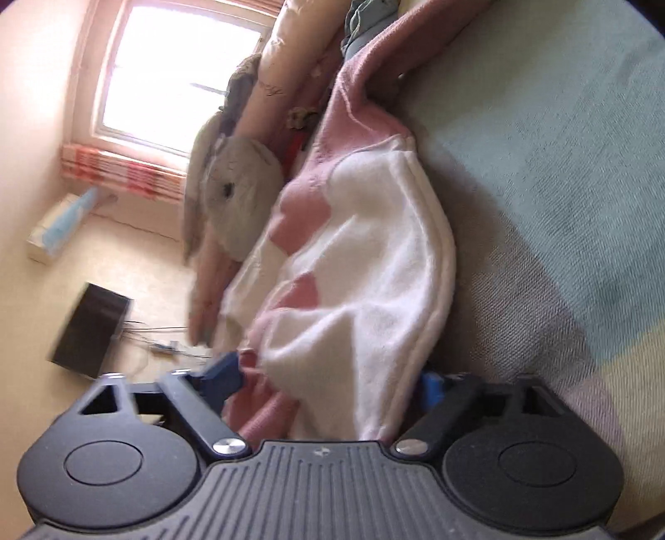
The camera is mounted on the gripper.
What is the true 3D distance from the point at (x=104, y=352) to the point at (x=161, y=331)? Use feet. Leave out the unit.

1.7

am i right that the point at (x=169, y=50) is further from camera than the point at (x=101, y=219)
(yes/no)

no

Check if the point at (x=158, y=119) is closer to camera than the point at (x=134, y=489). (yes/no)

no

